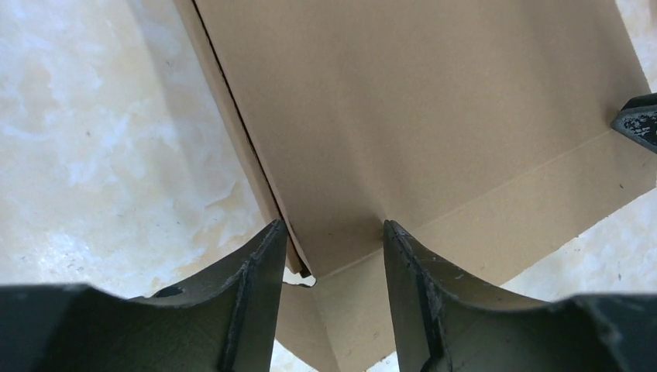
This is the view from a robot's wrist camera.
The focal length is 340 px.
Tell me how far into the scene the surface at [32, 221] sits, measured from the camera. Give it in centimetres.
roughly 19 centimetres
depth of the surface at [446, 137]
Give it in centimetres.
roughly 17 centimetres
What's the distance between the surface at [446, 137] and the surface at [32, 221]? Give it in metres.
roughly 0.23 metres
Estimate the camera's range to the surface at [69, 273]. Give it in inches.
roughly 8 inches
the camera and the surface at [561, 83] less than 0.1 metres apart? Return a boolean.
false
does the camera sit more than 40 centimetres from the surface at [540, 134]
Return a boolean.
false
